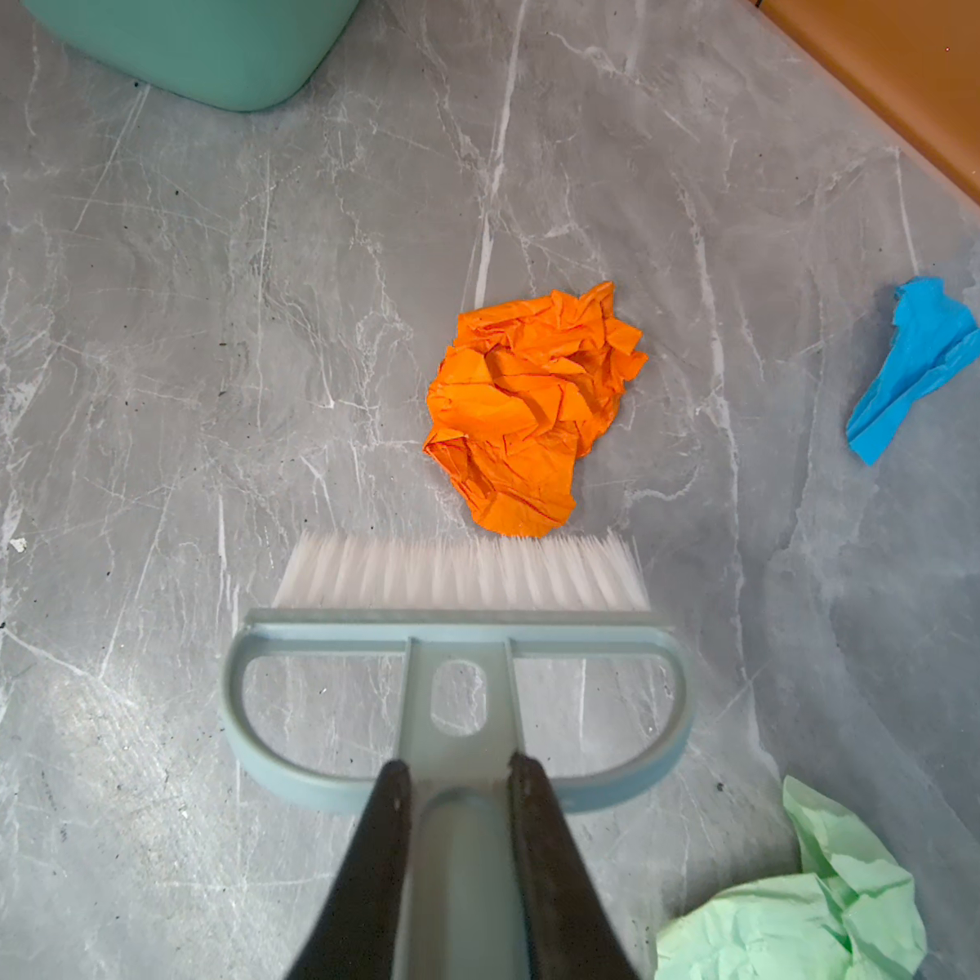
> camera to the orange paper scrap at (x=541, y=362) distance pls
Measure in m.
Roughly 0.263 m from the viewpoint.
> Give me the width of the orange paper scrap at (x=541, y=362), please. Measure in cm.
Probably around 8.4 cm.
